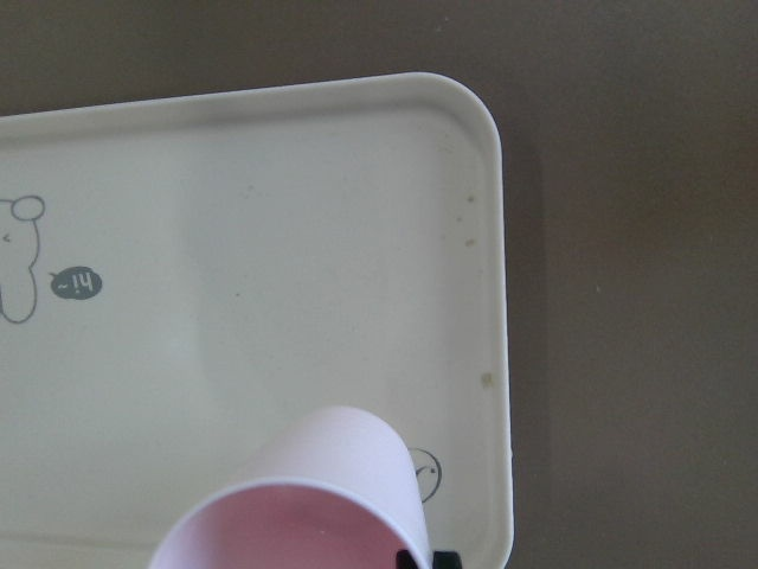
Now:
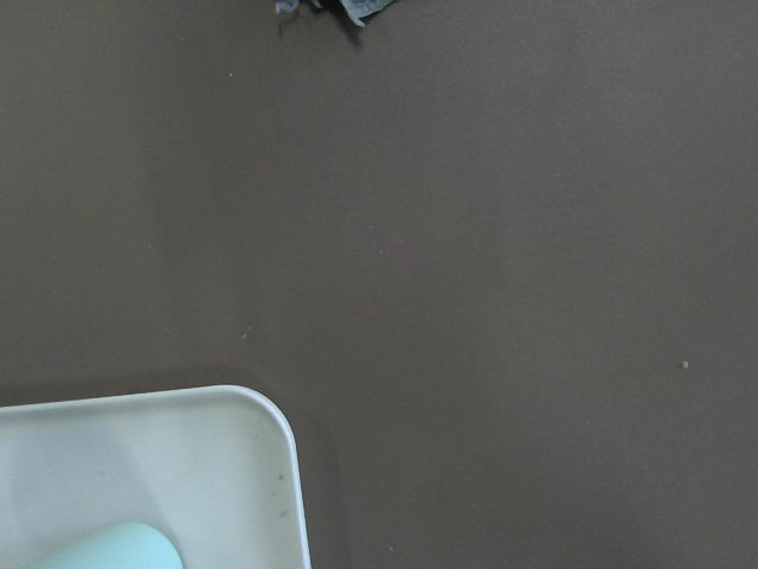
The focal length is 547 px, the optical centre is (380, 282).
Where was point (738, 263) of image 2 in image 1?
out of view
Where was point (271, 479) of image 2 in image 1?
[459, 201]
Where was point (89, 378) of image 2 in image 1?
[245, 80]
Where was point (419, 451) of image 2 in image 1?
[648, 170]
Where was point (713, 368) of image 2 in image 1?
out of view
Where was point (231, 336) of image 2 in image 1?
[425, 29]
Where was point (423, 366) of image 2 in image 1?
[665, 67]
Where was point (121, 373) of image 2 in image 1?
[285, 75]
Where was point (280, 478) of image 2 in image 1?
[469, 199]
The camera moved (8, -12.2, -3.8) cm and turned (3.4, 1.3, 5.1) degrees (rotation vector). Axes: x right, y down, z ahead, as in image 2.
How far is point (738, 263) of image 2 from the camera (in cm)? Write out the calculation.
In image 1: out of view, so can't triangulate
Depth by eye ≈ 23.9 cm
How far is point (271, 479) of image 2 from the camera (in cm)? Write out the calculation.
In image 1: (459, 201)
Lens distortion: small
With the camera's turn undone = (459, 201) rotated by (-3.4, -1.3, -5.1) degrees = (440, 228)
Disparity in y = 228 - 479 = -251 px
Pixels from centre = 228 - 282 = -54 px
Depth = (focal length × move down - pixels from centre × move ahead) / disparity = (547 × (-12.2) - (-54) × (-3.8)) / (-251) = (-6673.4 - 205.2) / (-251) = -6878.6 / (-251) = 27.4 cm
